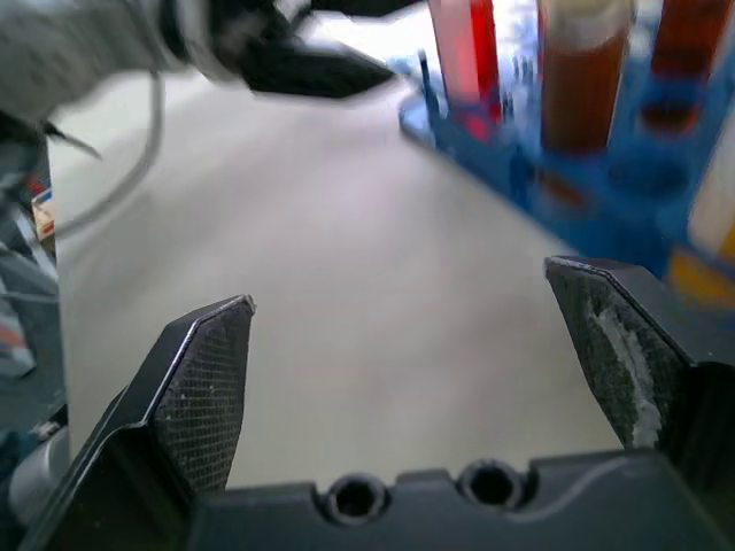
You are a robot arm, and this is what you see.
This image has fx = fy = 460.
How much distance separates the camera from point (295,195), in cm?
28 cm.

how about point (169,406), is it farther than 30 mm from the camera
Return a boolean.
True

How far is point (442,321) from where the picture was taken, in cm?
21 cm.

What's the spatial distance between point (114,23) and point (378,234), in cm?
17 cm.

